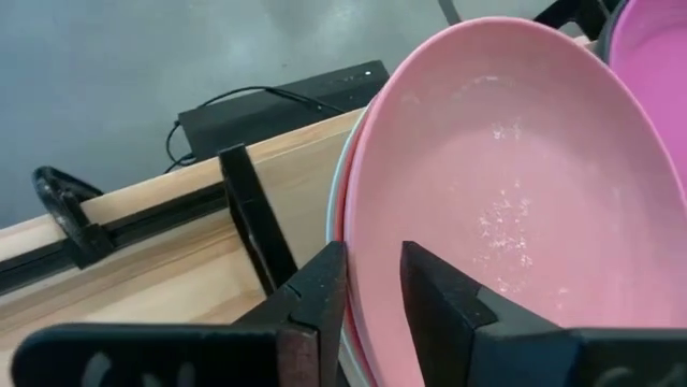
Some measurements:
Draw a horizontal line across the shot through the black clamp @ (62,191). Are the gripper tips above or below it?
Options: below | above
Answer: below
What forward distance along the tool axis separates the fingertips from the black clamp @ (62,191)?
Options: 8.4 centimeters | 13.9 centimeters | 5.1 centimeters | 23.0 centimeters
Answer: 13.9 centimeters
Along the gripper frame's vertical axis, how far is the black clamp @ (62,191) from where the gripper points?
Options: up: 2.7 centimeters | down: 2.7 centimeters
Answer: down: 2.7 centimeters
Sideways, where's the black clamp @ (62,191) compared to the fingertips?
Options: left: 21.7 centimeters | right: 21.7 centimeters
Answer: left: 21.7 centimeters
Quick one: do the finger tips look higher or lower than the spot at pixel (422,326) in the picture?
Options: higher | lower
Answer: higher
